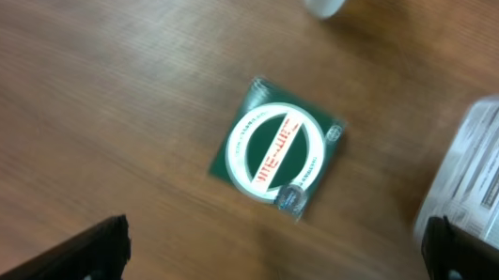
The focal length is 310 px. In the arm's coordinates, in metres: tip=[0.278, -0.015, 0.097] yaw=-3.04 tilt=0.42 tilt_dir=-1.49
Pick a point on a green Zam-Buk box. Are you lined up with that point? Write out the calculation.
Green Zam-Buk box: at (278, 147)
Where the gripper would land: (274, 175)
Error right in the picture ≈ 0.003 m
Error up in the picture ≈ 0.016 m
Picture right, in the arm's axes = (cos(yaw), sin(yaw)) = (cos(-3.04), sin(-3.04)) = (-0.995, -0.101)
Picture up, in the arm's axes = (-sin(yaw), cos(yaw)) = (0.101, -0.995)
Move = error right × picture right + error up × picture up = 0.003 × (-0.995, -0.101) + 0.016 × (0.101, -0.995) = (-0.001, -0.016) m
Goal = tip + move = (0.278, -0.015) + (-0.001, -0.016) = (0.277, -0.031) m
Length of the move = √((-0.001)² + (-0.016)²) = 0.016 m
Lined up (within 0.02 m)? 0.016 < 0.02, so yes
